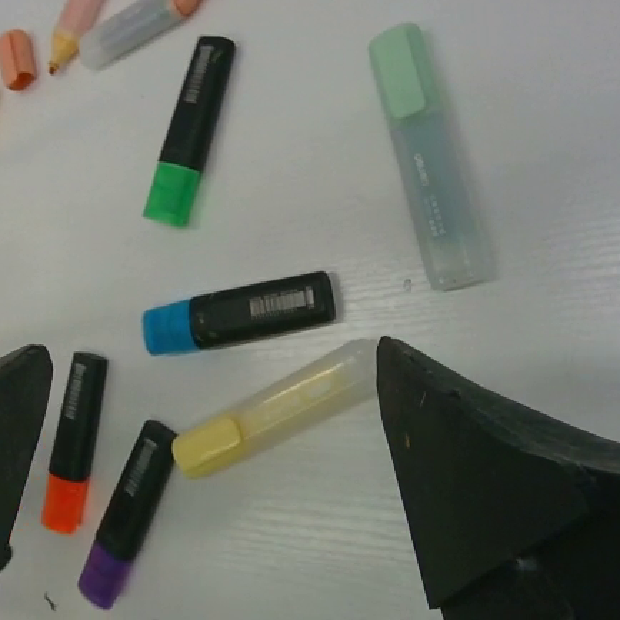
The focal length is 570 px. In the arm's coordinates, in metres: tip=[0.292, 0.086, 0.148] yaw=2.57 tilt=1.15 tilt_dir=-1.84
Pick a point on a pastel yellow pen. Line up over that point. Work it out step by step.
Pastel yellow pen: at (335, 383)
Where the gripper would land: (377, 365)
Gap right in the image: about -0.016 m
Gap up in the image: about -0.008 m
Image right, in the arm's axes = (cos(yaw), sin(yaw)) = (cos(2.57), sin(2.57)) = (-0.841, 0.541)
Image up, in the arm's axes = (-sin(yaw), cos(yaw)) = (-0.541, -0.841)
Move = gap right * image right + gap up * image up = -0.016 * (-0.841, 0.541) + (-0.008) * (-0.541, -0.841) = (0.018, -0.002) m
Goal = tip + move = (0.292, 0.086) + (0.018, -0.002) = (0.310, 0.084) m
Distance to move = sqrt(0.018^2 + (-0.002)^2) = 0.018 m
Lined up before moving (within 0.02 m)? 0.018 < 0.02, so yes
